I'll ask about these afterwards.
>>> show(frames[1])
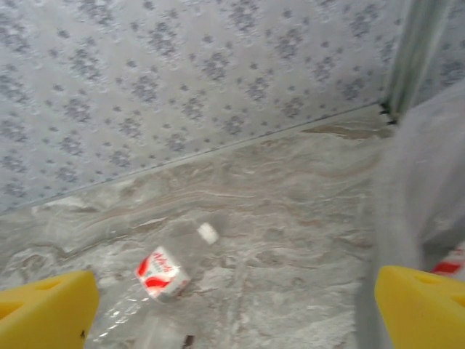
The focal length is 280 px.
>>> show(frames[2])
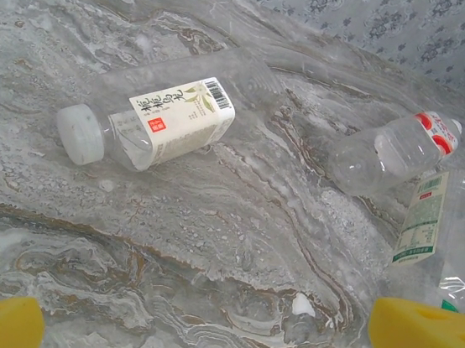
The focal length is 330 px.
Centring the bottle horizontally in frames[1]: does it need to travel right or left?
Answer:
right
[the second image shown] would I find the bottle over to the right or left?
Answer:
left
